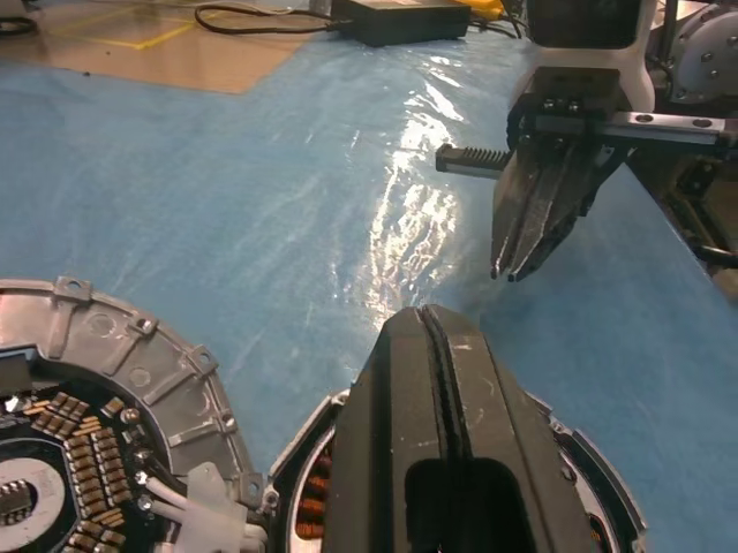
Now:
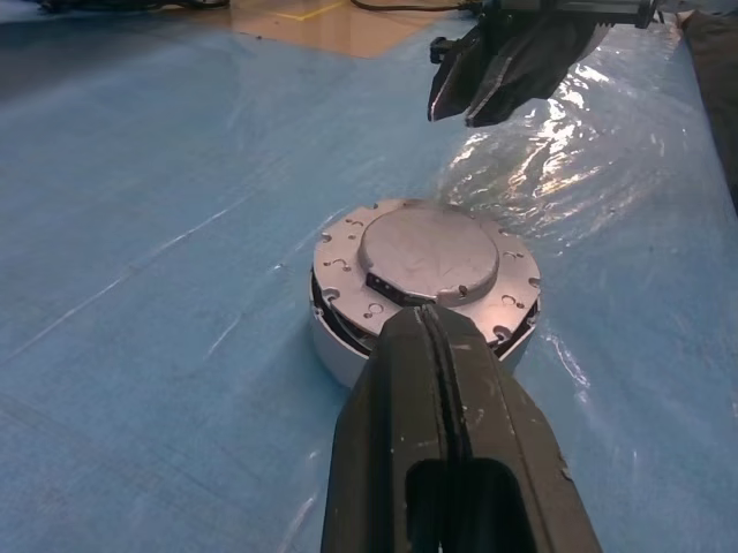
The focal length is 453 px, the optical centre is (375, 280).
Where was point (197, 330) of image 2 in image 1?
out of view
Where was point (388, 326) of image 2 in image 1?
on the gripper
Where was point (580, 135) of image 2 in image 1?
hidden
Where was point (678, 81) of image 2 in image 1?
hidden
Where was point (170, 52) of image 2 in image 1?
out of view
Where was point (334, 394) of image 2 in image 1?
out of view
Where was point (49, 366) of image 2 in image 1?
out of view
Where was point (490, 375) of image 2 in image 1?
on the gripper
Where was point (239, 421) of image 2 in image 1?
out of view
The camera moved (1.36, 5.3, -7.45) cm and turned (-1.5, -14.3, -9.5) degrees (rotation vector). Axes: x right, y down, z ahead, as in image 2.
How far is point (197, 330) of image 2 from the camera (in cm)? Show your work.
Match in image 1: out of view, so can't triangulate
Depth ≈ 20.5 cm
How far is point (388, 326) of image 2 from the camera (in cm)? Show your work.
Match in image 1: it moves with the camera, so can't triangulate
Depth ≈ 8.5 cm
